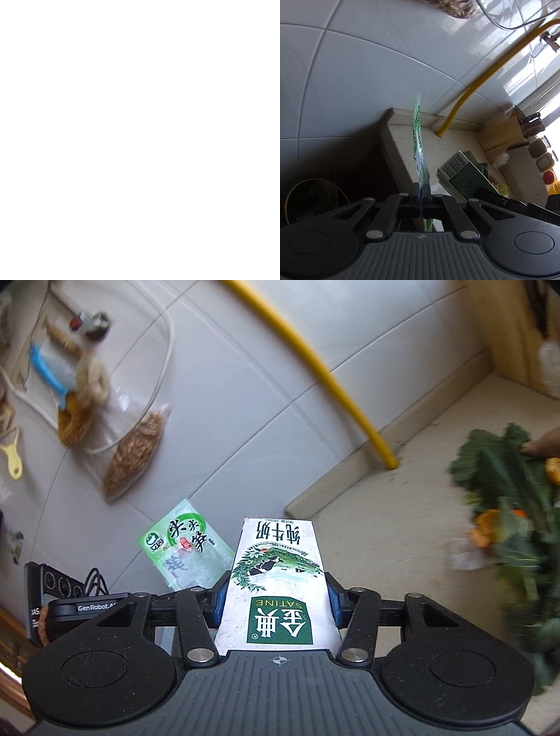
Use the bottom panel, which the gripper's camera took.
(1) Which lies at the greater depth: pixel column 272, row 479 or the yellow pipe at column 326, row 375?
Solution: pixel column 272, row 479
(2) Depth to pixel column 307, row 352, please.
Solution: around 31.2 cm
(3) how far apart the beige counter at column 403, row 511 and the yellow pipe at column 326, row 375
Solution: around 21.5 cm
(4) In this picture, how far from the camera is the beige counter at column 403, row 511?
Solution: around 30.8 cm
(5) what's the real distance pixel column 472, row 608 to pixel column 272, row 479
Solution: around 34.1 cm
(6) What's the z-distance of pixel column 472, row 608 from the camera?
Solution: around 17.3 cm
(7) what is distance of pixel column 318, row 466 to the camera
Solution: around 41.9 cm
